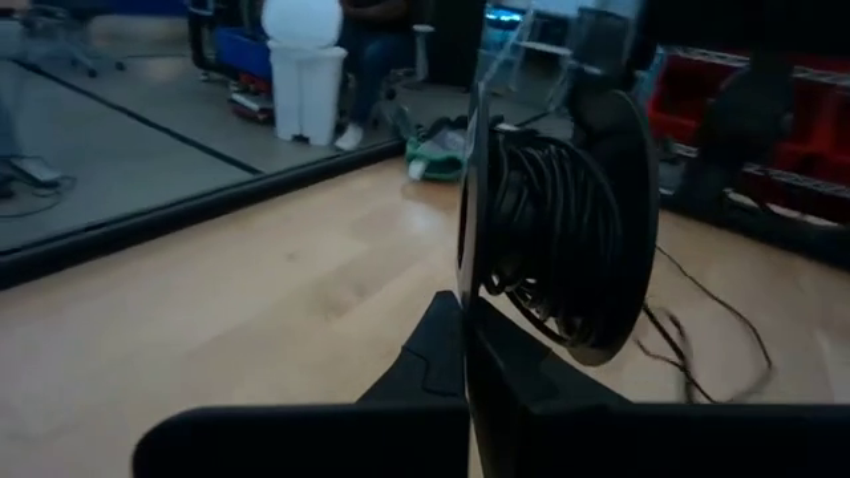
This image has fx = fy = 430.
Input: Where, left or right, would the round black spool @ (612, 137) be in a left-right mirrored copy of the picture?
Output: left
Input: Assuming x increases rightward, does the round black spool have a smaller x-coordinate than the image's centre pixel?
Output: no
